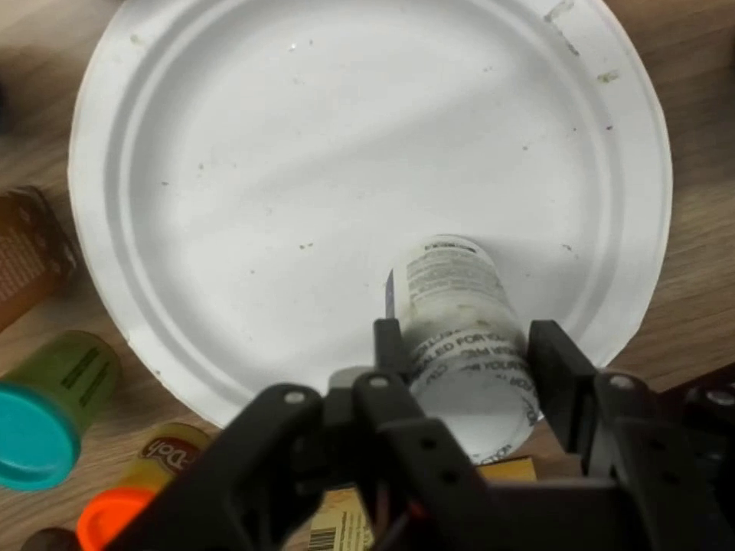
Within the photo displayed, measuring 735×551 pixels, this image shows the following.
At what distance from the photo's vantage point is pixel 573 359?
140mm

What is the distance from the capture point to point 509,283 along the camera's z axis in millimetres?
230

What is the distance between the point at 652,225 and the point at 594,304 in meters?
0.037

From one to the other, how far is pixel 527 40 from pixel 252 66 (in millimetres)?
94

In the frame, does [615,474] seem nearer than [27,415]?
Yes

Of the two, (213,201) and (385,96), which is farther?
(213,201)

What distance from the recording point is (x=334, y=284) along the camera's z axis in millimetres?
238

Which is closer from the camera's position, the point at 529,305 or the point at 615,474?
the point at 615,474

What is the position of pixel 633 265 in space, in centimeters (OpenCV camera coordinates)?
(9.7, -0.3, 20.5)

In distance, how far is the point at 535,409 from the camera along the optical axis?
151 mm

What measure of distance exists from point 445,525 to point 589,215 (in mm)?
162

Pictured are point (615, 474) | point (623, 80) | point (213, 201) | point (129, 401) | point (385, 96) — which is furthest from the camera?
point (129, 401)

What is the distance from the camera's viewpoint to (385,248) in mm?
229

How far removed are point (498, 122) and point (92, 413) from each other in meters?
0.204

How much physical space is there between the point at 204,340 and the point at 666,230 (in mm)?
188

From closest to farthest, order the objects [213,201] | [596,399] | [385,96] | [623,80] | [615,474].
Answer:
1. [615,474]
2. [596,399]
3. [623,80]
4. [385,96]
5. [213,201]

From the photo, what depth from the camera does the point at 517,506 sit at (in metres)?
0.087

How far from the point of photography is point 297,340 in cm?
25.2

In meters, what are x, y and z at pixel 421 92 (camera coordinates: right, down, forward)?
(0.019, -0.065, 0.200)

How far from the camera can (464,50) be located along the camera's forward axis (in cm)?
19.2

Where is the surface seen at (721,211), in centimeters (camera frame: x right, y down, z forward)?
(13.4, -2.4, 21.3)

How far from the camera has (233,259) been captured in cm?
23.6

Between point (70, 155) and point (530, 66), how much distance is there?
0.545 feet
